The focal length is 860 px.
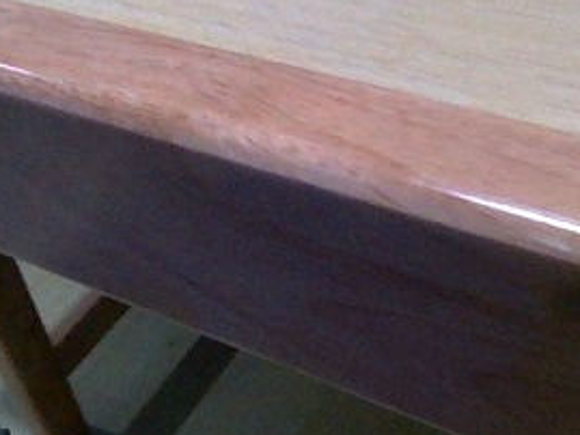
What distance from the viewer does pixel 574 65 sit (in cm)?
15.4

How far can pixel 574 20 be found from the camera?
0.543 feet

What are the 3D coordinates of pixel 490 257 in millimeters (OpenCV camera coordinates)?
(24, 5, 102)

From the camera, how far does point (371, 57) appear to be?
161 mm

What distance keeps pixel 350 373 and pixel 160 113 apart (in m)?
0.048

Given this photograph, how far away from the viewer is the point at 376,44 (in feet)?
0.539

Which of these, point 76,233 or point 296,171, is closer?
point 296,171

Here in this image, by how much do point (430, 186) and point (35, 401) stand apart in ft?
2.667

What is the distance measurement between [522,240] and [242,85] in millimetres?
47

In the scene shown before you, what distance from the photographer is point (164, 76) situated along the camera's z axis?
12.7 centimetres

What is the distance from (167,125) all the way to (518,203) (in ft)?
0.162

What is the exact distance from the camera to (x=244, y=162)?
0.115 m

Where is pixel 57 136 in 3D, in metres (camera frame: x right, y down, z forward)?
(-0.036, -0.012, 0.133)

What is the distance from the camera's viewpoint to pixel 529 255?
0.324 ft

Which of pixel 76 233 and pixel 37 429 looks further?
pixel 37 429

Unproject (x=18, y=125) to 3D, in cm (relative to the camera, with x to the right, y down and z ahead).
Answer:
(-4.3, -1.4, 13.7)

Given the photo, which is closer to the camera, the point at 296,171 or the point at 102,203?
the point at 296,171

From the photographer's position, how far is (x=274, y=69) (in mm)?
126

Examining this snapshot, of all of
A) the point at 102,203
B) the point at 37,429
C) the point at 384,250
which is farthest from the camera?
the point at 37,429

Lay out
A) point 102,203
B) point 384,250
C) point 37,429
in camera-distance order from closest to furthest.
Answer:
point 384,250, point 102,203, point 37,429

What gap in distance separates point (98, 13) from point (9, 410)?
852 mm

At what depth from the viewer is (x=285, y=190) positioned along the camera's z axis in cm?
11.4
